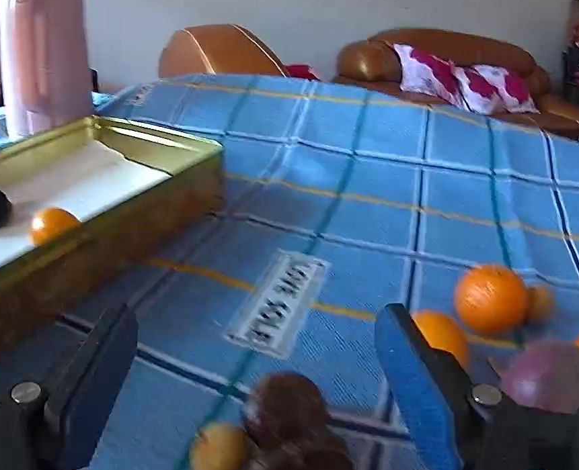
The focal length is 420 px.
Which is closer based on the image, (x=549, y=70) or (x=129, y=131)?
(x=129, y=131)

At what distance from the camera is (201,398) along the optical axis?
0.617 feet

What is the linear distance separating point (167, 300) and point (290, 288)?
0.258 ft

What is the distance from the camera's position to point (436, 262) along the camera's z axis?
30.0 centimetres

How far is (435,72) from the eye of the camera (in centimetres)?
228.3

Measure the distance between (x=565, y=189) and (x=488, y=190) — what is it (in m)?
0.10

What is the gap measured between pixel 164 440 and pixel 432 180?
34.9 cm

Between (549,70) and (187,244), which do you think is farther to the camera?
(549,70)

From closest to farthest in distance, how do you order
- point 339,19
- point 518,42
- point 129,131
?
point 129,131 → point 339,19 → point 518,42

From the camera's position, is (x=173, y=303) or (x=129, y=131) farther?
(x=129, y=131)

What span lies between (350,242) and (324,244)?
0.02 m

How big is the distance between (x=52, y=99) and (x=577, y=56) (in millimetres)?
4176

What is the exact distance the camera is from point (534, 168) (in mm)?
397

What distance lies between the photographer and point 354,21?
2597mm

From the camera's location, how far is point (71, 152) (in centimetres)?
40.2

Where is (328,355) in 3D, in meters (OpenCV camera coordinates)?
(0.022, 0.066, 0.219)

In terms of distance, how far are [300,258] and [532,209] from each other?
0.25 m

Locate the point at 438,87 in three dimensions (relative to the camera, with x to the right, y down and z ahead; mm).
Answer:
(914, -865, 2258)

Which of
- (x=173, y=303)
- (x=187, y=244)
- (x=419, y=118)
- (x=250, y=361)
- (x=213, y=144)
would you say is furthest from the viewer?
(x=419, y=118)

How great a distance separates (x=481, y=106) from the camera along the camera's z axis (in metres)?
2.33

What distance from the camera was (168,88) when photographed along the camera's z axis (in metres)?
0.53

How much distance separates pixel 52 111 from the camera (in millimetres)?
458

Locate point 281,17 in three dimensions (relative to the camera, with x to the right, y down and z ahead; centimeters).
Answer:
(-3.2, -141.4, 243.2)
